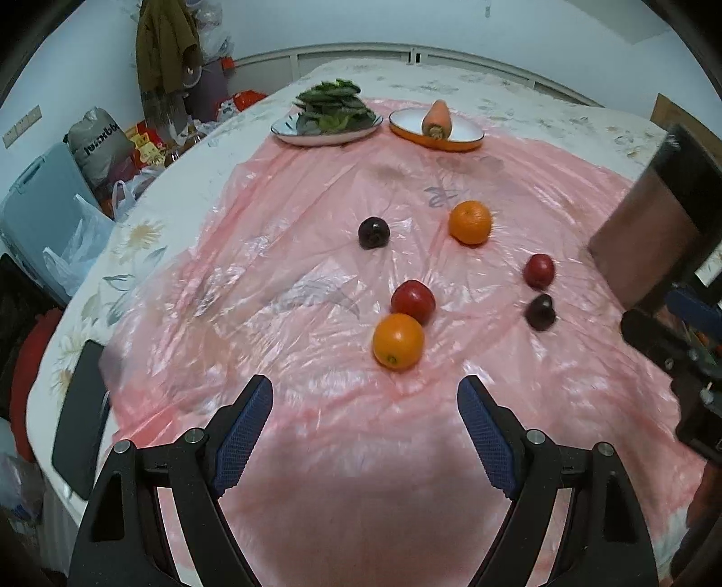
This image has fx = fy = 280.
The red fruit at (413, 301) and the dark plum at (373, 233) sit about 0.08 m from each other.
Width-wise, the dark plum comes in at 0.03 m.
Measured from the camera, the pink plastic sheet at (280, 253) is 0.23 m away.
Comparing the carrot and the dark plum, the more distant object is the carrot.
